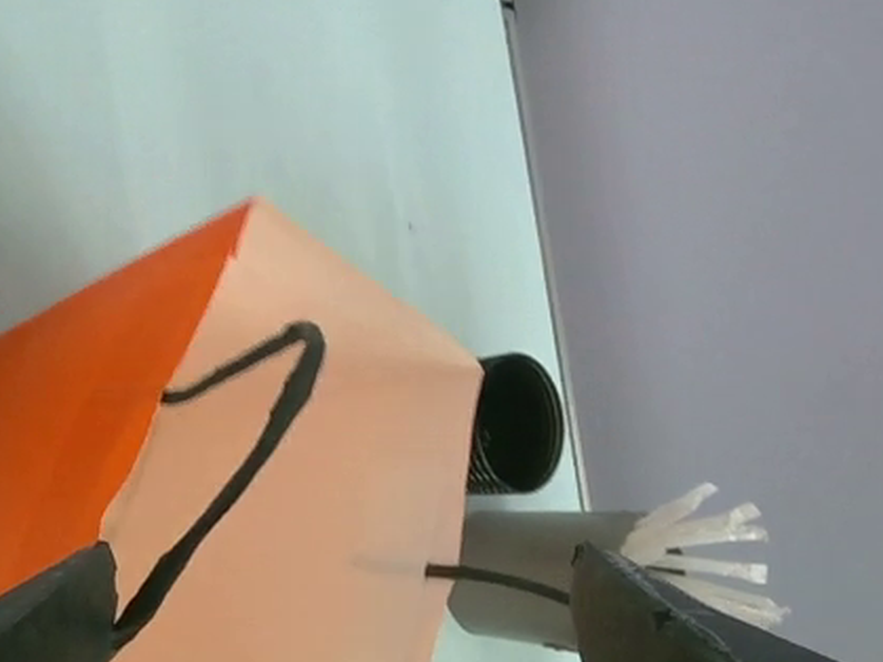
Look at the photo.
Quick one, camera's view: which side of the black ribbed cup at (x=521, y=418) is closer to the gripper, right or left?

Left

To separate the black ribbed cup from the gripper, is it good advice to move the black ribbed cup toward the camera image's left?

No

